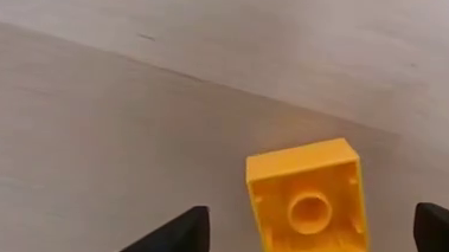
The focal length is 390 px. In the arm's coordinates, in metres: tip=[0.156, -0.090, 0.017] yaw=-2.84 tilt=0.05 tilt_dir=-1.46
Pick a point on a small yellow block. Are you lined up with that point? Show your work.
Small yellow block: at (303, 178)
Where the gripper would land: (314, 215)
Error right in the picture ≈ -0.003 m
Error up in the picture ≈ 0.013 m
Picture right, in the arm's axes = (cos(yaw), sin(yaw)) = (cos(-2.84), sin(-2.84)) = (-0.955, -0.297)
Picture up, in the arm's axes = (-sin(yaw), cos(yaw)) = (0.297, -0.955)
Move = error right · picture right + error up · picture up = -0.003 · (-0.955, -0.297) + 0.013 · (0.297, -0.955) = (0.007, -0.012) m
Goal = tip + move = (0.156, -0.090) + (0.007, -0.012) = (0.163, -0.102) m
Distance to move = √(0.007² + (-0.012)²) = 0.014 m
Lined up (within 0.02 m)? 0.014 < 0.02, so yes
